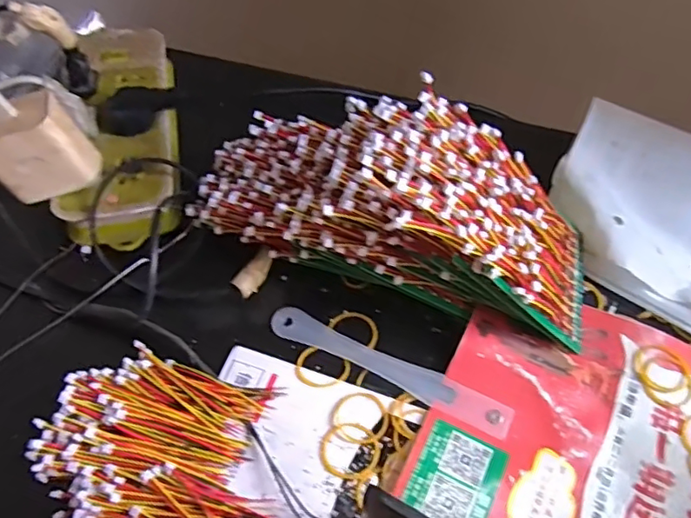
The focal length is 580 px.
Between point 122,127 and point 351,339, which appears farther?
point 122,127

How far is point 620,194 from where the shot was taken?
1.350 ft

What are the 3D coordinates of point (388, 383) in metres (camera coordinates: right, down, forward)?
(0.026, 0.074, 0.342)

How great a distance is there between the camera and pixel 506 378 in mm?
338

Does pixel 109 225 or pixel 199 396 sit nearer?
pixel 199 396

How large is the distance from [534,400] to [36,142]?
12.76 inches

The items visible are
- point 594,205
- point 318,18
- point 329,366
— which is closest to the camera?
point 329,366

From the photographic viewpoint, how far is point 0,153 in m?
0.339

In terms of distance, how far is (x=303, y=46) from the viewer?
886 millimetres

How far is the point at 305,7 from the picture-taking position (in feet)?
2.823

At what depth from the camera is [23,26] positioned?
1.223 ft

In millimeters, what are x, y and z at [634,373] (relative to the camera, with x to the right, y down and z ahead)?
(175, 69, 342)

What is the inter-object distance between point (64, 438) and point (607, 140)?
1.371 feet

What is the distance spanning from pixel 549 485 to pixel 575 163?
0.755ft

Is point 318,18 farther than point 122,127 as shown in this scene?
Yes

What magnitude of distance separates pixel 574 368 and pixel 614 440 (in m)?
0.046

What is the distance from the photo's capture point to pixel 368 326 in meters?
0.365

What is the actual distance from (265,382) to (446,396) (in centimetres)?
10.6

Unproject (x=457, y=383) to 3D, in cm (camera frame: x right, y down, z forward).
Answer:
(6.6, 7.4, 33.8)

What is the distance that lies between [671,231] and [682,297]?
0.050 m

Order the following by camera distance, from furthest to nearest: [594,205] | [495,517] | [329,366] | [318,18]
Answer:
1. [318,18]
2. [594,205]
3. [329,366]
4. [495,517]

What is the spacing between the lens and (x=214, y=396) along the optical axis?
1.073 ft

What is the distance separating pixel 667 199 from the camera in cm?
41.5
